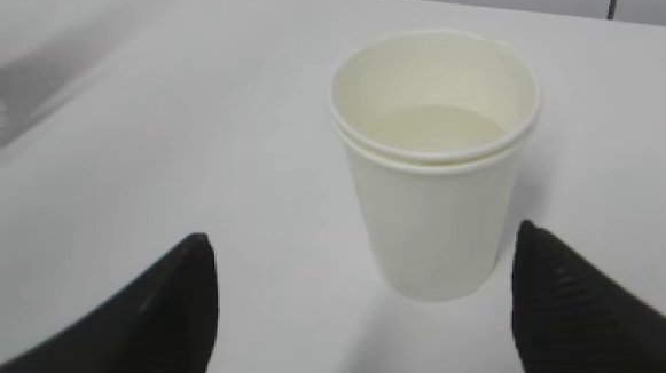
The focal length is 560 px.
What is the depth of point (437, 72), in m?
0.23
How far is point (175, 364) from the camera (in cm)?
9.3
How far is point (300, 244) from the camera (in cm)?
26.4
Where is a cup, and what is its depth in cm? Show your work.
Location: (437, 108)
Opposite edges: (414, 32), (488, 275)
Size in the image = sqrt((488 - 414)^2 + (275 - 32)^2) = 254 px
Actual size: about 10.5 cm
Distance = focal length * actual size / size in the image = 560 * 10.5 / 254 = 23.1 cm
